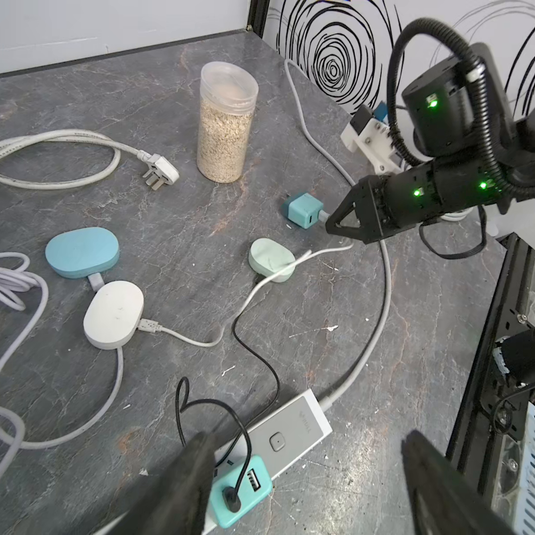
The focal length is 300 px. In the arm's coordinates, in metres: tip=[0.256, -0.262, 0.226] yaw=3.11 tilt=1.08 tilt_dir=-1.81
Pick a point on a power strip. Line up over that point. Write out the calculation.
Power strip: at (293, 431)
Going straight down, the gripper lands at: (231, 460)
Error right in the image ≈ 0.058 m
Error up in the image ≈ 0.024 m
Image right, in the arm's axes = (cos(yaw), sin(yaw)) = (cos(3.11), sin(3.11)) = (-1.000, 0.032)
Image up, in the arm's axes = (-sin(yaw), cos(yaw)) = (-0.032, -1.000)
Move = error right * image right + error up * image up = 0.058 * (-1.000, 0.032) + 0.024 * (-0.032, -1.000) = (-0.059, -0.022) m
New position = tip + move = (0.256, -0.262) + (-0.059, -0.022) = (0.197, -0.284) m
Length of the move = sqrt((-0.059)^2 + (-0.022)^2) = 0.063 m
Lined up before moving (within 0.02 m)? 0.063 >= 0.02, so no
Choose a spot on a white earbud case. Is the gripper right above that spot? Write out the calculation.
White earbud case: at (112, 315)
Going straight down, the gripper lands at: (231, 460)
Error right in the image ≈ -0.114 m
Error up in the image ≈ 0.106 m
Image right, in the arm's axes = (cos(yaw), sin(yaw)) = (cos(3.11), sin(3.11)) = (-1.000, 0.032)
Image up, in the arm's axes = (-sin(yaw), cos(yaw)) = (-0.032, -1.000)
Move = error right * image right + error up * image up = -0.114 * (-1.000, 0.032) + 0.106 * (-0.032, -1.000) = (0.111, -0.110) m
New position = tip + move = (0.256, -0.262) + (0.111, -0.110) = (0.367, -0.372) m
Length of the move = sqrt(0.111^2 + (-0.110)^2) = 0.156 m
Lined up (within 0.02 m)? 0.156 >= 0.02, so no
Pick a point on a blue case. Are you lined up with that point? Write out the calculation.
Blue case: at (82, 253)
Going straight down, the gripper lands at: (231, 460)
Error right in the image ≈ -0.157 m
Error up in the image ≈ 0.163 m
Image right, in the arm's axes = (cos(yaw), sin(yaw)) = (cos(3.11), sin(3.11)) = (-1.000, 0.032)
Image up, in the arm's axes = (-sin(yaw), cos(yaw)) = (-0.032, -1.000)
Move = error right * image right + error up * image up = -0.157 * (-1.000, 0.032) + 0.163 * (-0.032, -1.000) = (0.152, -0.168) m
New position = tip + move = (0.256, -0.262) + (0.152, -0.168) = (0.408, -0.430) m
Length of the move = sqrt(0.152^2 + (-0.168)^2) = 0.227 m
Lined up (within 0.02 m)? 0.227 >= 0.02, so no
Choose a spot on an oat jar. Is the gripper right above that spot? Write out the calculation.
Oat jar: at (226, 125)
Going straight down, the gripper lands at: (231, 460)
Error right in the image ≈ -0.051 m
Error up in the image ≈ 0.322 m
Image right, in the arm's axes = (cos(yaw), sin(yaw)) = (cos(3.11), sin(3.11)) = (-1.000, 0.032)
Image up, in the arm's axes = (-sin(yaw), cos(yaw)) = (-0.032, -1.000)
Move = error right * image right + error up * image up = -0.051 * (-1.000, 0.032) + 0.322 * (-0.032, -1.000) = (0.041, -0.324) m
New position = tip + move = (0.256, -0.262) + (0.041, -0.324) = (0.297, -0.586) m
Length of the move = sqrt(0.041^2 + (-0.324)^2) = 0.327 m
Lined up (within 0.02 m)? 0.327 >= 0.02, so no
